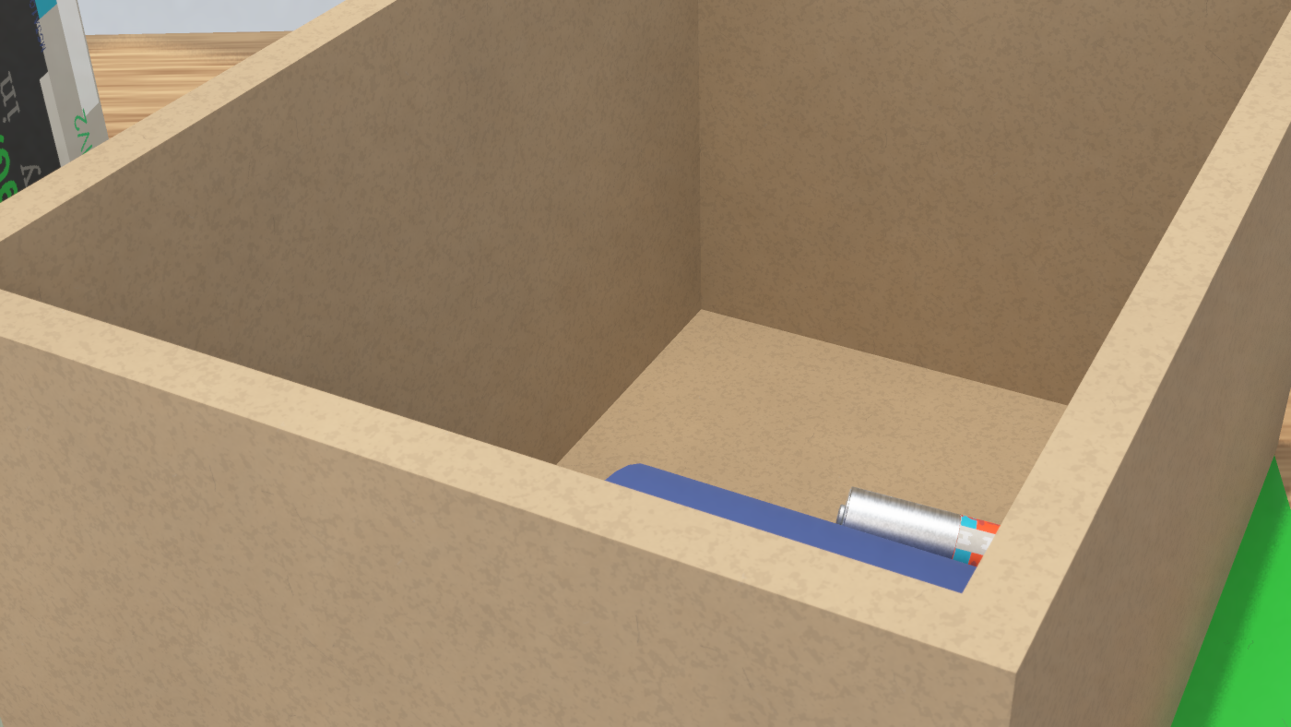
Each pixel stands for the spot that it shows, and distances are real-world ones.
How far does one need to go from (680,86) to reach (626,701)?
31.2cm

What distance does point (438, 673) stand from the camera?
0.261 m

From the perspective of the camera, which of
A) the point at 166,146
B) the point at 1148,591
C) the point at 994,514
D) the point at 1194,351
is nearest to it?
the point at 1194,351

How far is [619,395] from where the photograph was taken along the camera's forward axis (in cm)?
54.1

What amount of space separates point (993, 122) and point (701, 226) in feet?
0.366

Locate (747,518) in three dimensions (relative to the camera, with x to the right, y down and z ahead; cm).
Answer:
(2.2, 3.3, 36.6)

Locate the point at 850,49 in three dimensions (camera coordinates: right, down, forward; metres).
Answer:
(0.061, -0.093, 0.503)

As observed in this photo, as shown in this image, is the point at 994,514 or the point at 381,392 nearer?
the point at 381,392

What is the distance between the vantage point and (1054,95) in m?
0.480

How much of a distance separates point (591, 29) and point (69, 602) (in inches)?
8.94

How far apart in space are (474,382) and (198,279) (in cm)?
12.2

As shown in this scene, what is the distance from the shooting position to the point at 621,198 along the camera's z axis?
0.507m

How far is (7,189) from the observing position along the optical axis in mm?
354

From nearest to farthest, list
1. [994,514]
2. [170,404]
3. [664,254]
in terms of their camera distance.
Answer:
[170,404] → [994,514] → [664,254]

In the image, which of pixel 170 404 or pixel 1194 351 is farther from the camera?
pixel 1194 351

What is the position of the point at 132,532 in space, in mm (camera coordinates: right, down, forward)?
(-85, 28, 282)

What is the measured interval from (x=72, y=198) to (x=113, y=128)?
433 millimetres

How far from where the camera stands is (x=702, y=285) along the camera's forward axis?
57.7cm

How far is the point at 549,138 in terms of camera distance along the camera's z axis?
1.507 feet

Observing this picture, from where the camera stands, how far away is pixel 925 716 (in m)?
0.214

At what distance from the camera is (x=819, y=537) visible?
361mm

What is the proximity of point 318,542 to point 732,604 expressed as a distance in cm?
7.1

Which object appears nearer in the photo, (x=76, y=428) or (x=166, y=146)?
(x=76, y=428)
